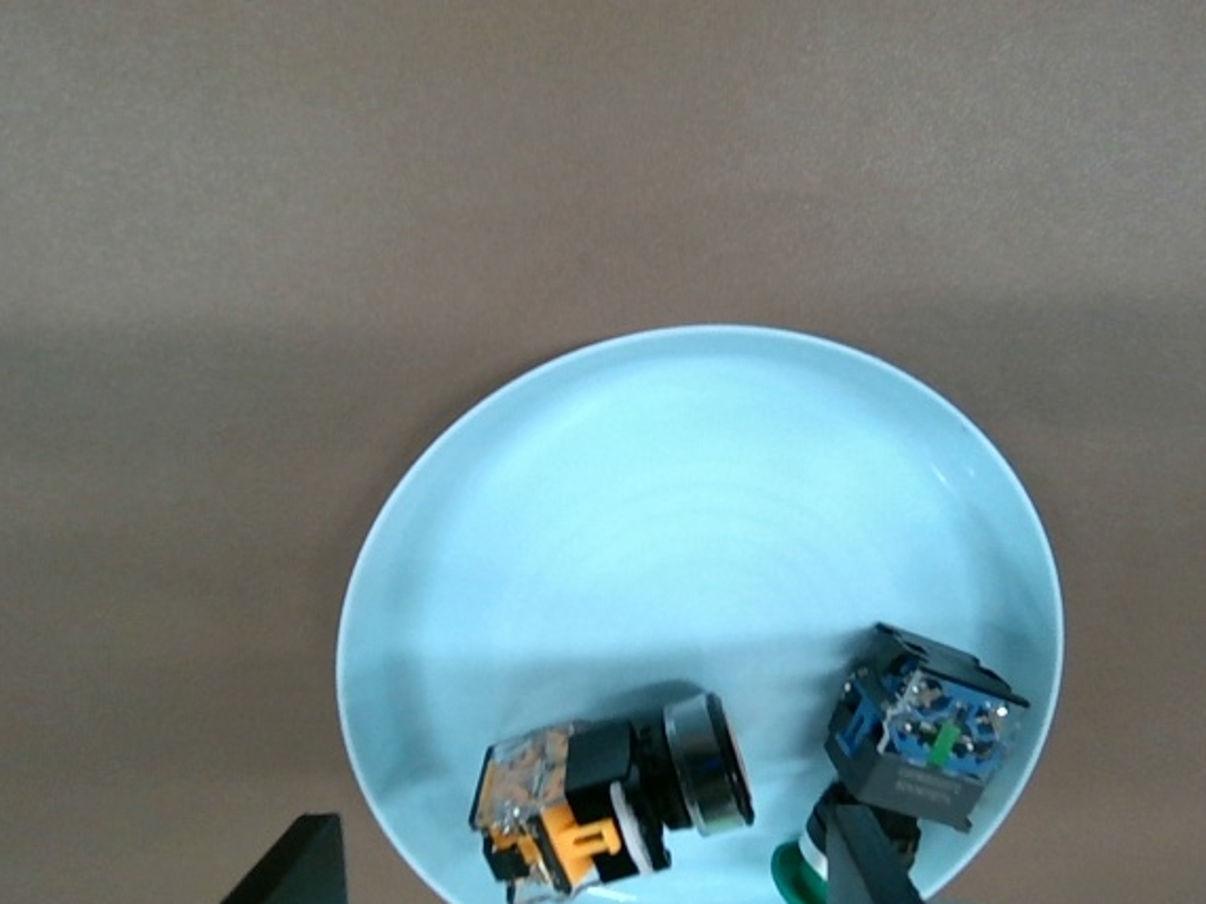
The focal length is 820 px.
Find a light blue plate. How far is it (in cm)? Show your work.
Location: (681, 505)
Edge pixels: (386, 829), (1010, 474)
Apparent span = √((1010 - 386)² + (829 - 474)²) = 718 px
Real span ≈ 18.6 cm
Depth = focal length × real span / apparent span = 820 × 18.6 / 718 = 21.2 cm
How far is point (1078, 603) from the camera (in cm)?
22.9
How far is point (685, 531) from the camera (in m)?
0.216
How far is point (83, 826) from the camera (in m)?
0.234
